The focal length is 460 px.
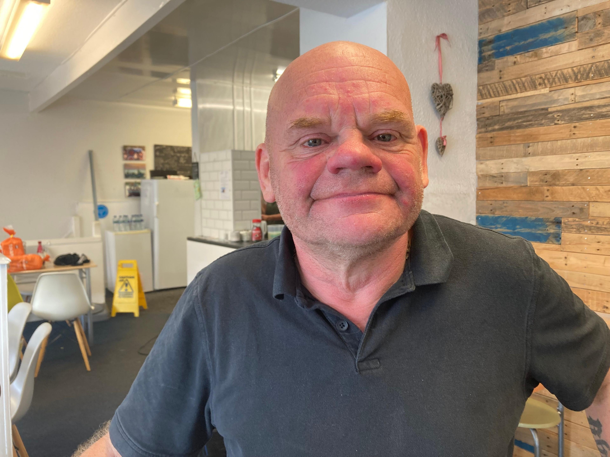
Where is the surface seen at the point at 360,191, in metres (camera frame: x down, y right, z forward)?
(-0.07, 0.10, 0.83)

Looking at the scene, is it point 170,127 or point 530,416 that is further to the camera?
point 170,127

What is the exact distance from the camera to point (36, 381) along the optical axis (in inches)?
156

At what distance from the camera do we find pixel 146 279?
7.10 metres

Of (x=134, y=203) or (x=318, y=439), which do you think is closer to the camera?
(x=318, y=439)

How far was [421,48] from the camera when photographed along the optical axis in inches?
92.4

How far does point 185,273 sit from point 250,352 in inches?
267

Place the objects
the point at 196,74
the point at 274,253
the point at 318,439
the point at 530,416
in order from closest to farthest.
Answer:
the point at 318,439
the point at 274,253
the point at 530,416
the point at 196,74

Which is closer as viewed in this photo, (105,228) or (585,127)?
(585,127)

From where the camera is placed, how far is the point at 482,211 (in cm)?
257

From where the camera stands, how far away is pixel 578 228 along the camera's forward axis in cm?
219

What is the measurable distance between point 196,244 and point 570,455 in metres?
3.73

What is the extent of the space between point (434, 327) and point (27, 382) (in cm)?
224

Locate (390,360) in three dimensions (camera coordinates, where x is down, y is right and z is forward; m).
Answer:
(0.24, 0.16, 0.84)

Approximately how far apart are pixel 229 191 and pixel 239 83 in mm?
1542

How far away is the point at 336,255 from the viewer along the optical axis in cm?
88

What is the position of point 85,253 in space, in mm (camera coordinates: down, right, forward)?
(323, -2796, 5828)

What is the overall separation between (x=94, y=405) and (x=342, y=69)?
354cm

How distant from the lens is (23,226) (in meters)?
6.93

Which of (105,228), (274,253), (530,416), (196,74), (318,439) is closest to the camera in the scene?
(318,439)

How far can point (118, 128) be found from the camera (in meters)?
7.62

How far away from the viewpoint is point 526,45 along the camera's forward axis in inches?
93.0

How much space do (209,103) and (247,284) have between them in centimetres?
486
